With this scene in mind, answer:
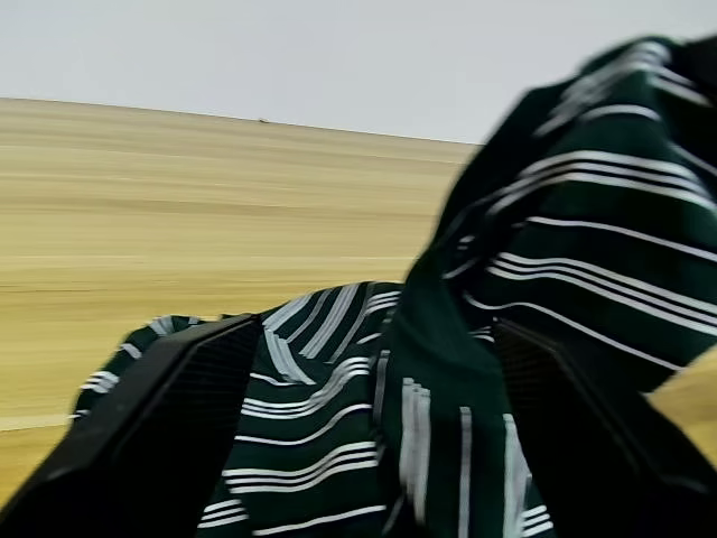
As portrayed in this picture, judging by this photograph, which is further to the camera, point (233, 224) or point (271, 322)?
point (233, 224)

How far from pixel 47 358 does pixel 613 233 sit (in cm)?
26.3

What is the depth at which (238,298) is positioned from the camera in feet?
0.798

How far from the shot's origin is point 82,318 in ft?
0.668

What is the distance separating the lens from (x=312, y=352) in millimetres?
209

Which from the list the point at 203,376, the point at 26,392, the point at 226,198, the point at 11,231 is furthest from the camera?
the point at 226,198

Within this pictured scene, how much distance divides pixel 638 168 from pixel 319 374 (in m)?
0.166

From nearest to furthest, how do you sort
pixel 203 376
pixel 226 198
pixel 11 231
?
pixel 203 376 < pixel 11 231 < pixel 226 198

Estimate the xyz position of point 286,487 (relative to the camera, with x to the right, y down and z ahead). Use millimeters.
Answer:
(-32, 81, 141)

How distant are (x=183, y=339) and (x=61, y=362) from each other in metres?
0.165

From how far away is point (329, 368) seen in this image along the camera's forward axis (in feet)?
0.657

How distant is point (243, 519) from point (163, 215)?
0.287 meters

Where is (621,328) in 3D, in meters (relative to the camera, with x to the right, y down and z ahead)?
(0.084, 0.012, 0.111)

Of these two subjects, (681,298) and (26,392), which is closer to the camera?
(681,298)

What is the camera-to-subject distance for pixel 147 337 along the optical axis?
196 mm

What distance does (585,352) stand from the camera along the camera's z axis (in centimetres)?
6.6

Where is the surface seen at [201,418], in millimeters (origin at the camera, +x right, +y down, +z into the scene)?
(-33, 25, 68)

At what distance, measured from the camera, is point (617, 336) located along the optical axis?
11.2 centimetres

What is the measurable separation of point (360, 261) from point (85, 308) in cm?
20.2

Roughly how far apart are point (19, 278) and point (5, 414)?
115 mm

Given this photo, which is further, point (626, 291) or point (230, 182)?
point (230, 182)

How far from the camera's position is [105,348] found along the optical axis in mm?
190

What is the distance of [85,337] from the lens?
0.635ft
